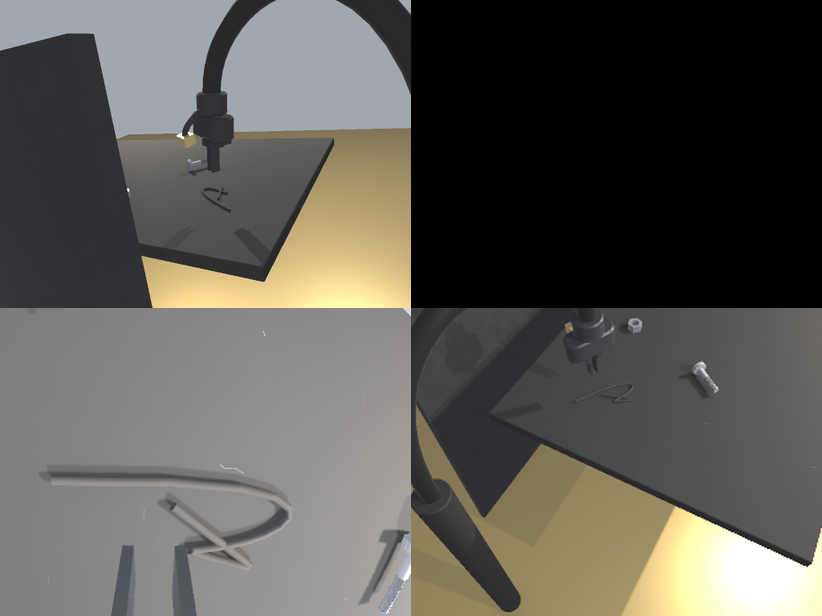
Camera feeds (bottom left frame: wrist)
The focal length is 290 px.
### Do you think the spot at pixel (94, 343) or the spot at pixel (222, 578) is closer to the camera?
the spot at pixel (94, 343)

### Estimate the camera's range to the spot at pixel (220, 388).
~0.168 metres

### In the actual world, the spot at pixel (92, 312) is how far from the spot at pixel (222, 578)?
~0.203 metres

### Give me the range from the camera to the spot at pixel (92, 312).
~0.136 metres

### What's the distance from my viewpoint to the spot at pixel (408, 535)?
~0.265 metres

